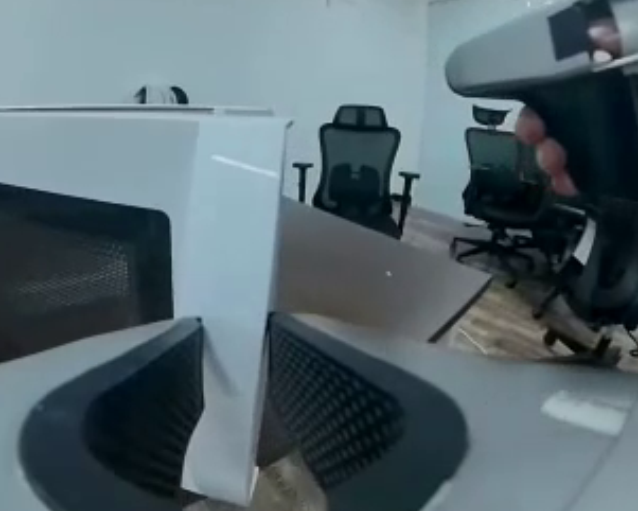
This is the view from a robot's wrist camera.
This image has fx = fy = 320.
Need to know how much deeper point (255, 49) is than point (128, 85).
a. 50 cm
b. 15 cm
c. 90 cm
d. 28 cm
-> a.
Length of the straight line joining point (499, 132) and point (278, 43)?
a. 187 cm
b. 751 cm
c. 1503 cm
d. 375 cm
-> a.
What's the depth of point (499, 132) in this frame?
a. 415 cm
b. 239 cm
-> b.
